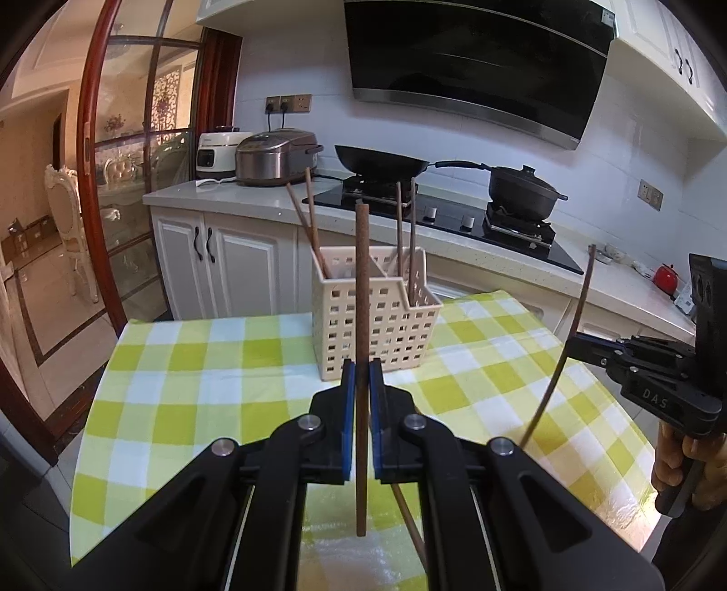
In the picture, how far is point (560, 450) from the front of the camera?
0.845ft

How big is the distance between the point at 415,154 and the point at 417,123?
0.136m

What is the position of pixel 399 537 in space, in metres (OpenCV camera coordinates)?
(0.033, 0.214, 0.183)

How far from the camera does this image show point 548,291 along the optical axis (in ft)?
1.843

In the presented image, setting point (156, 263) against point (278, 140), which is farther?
point (156, 263)

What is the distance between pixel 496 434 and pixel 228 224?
86.5 centimetres

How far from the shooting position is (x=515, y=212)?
0.703m

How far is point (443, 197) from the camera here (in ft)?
3.423

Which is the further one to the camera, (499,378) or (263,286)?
(263,286)

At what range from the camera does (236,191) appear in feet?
2.768

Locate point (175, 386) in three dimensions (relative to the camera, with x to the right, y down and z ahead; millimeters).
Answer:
(-241, 112, 289)

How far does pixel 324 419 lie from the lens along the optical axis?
0.083 m

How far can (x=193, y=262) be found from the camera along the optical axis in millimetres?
926

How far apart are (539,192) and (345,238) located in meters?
0.560

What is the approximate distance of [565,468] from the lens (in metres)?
0.233

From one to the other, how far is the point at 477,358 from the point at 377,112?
1.058m

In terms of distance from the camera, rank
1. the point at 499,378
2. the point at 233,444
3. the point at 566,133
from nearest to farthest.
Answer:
the point at 233,444
the point at 499,378
the point at 566,133
